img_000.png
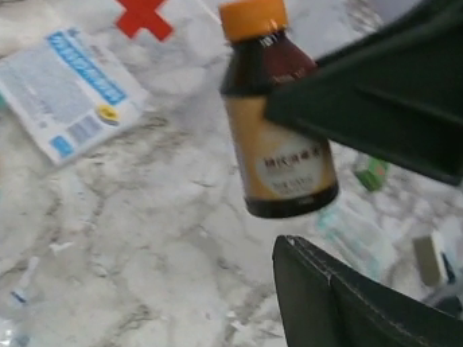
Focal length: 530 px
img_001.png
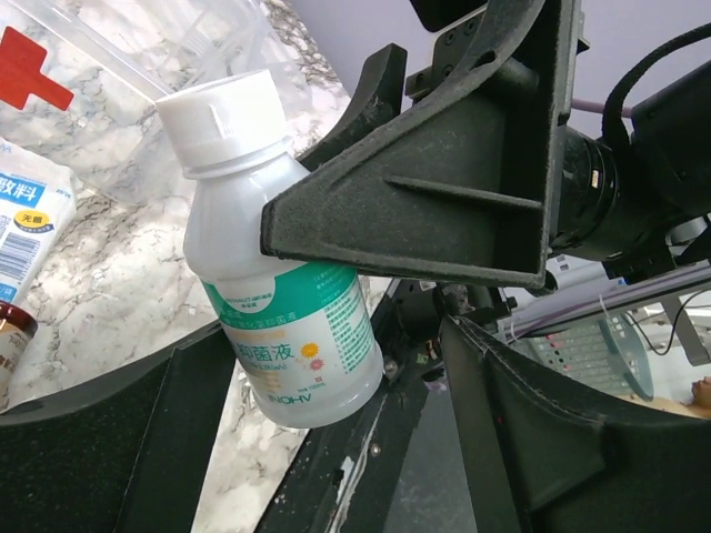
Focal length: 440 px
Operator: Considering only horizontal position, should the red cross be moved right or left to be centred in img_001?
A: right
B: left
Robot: A
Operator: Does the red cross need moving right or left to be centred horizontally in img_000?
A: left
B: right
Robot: B
